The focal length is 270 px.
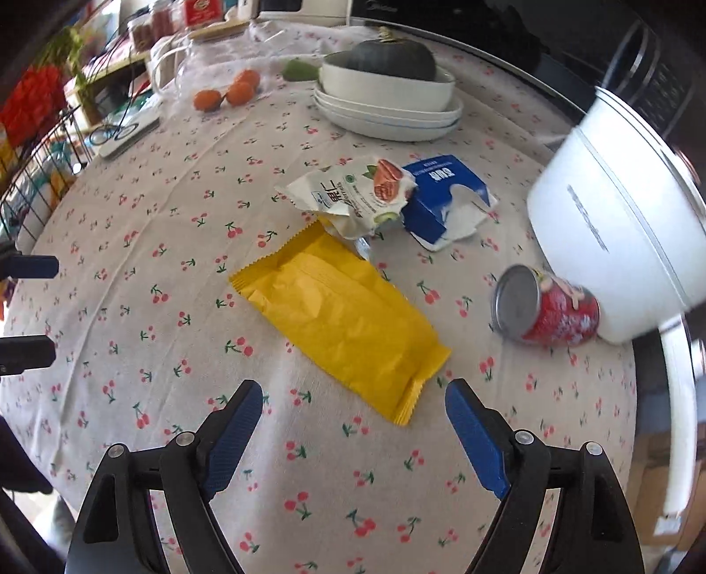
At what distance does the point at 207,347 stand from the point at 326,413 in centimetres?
8.5

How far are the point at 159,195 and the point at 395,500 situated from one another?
0.303m

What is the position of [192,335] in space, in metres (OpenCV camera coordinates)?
(-0.105, 0.016, 0.153)

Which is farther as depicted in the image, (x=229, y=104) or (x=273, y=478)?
(x=229, y=104)

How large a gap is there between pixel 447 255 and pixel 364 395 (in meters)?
0.123

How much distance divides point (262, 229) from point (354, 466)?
171 mm

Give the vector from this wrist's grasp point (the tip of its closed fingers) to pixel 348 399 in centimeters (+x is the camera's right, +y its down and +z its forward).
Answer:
(-0.4, 1.2, 1.5)

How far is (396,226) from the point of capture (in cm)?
19.9

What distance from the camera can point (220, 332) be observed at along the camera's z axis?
0.157m

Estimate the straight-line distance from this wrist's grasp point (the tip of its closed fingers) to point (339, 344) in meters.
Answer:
0.024

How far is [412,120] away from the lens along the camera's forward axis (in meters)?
0.206

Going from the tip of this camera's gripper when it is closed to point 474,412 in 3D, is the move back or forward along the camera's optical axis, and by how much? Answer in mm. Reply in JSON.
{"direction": "back", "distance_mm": 46}

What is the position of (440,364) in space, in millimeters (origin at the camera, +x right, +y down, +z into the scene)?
(49, 31, 148)

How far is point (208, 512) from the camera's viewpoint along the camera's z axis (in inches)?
1.70

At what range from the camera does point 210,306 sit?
0.162 meters

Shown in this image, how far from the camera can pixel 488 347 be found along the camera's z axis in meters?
0.172

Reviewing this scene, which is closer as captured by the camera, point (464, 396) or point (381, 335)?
point (464, 396)

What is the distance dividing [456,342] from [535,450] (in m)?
0.112

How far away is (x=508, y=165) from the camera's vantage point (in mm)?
280

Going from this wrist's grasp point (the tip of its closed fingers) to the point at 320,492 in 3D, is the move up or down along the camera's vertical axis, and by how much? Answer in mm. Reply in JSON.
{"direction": "down", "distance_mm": 60}

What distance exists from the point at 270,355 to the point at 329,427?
0.055 meters

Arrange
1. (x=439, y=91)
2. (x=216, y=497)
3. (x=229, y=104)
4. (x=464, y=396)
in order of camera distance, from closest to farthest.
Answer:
1. (x=464, y=396)
2. (x=216, y=497)
3. (x=439, y=91)
4. (x=229, y=104)

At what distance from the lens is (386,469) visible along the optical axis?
131 millimetres

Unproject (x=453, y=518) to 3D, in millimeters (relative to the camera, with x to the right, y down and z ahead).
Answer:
(60, 126, 121)

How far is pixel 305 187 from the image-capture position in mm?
167

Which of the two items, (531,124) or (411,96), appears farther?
(531,124)

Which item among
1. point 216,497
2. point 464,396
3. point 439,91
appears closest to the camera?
point 464,396
